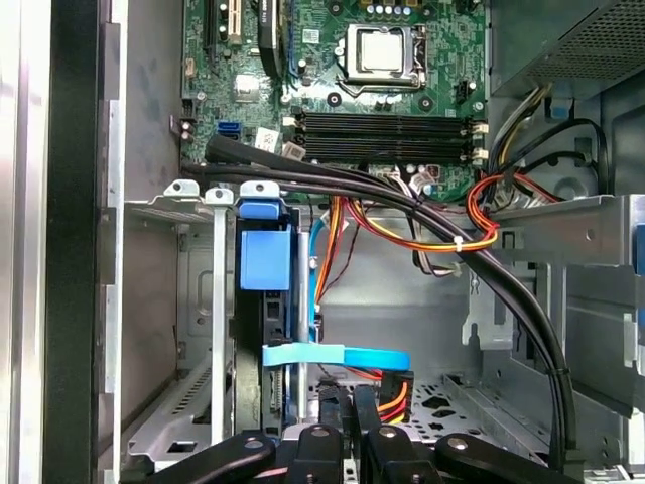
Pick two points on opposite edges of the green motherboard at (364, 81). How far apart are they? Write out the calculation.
Actual size ≈ 24.6 cm
Endpoints: (182, 81), (484, 81)
Size in pixels = 484 - 182 = 302 px
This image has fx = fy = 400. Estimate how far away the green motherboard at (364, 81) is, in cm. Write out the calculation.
Distance from the camera = focal length * actual size / size in pixels = 400 * 24.6 / 302 = 32.6 cm
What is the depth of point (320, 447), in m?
0.102
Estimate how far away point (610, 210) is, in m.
0.193
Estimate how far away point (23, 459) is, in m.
0.321
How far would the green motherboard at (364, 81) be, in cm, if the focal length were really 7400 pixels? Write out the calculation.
Distance from the camera = focal length * actual size / size in pixels = 7400 * 24.6 / 302 = 602.8 cm
